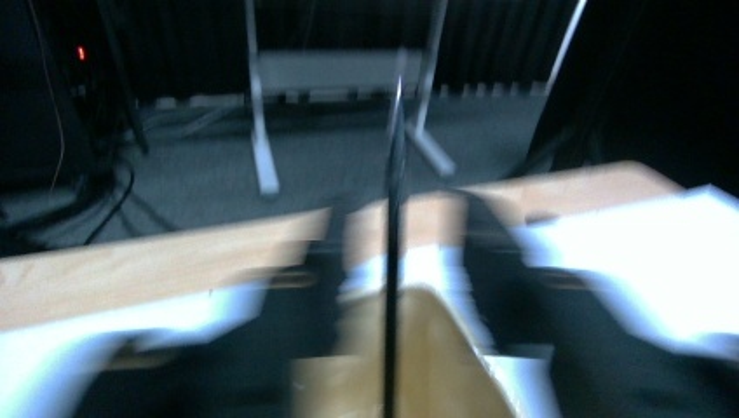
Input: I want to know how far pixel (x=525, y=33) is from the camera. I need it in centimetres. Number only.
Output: 217.7
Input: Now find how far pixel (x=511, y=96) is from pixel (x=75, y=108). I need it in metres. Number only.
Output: 2.241
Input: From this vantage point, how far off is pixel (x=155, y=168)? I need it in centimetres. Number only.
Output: 148.7
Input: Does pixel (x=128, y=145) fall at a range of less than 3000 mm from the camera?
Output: Yes
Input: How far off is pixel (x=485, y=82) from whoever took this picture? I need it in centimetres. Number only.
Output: 232.7
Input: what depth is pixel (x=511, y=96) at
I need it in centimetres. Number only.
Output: 241.0
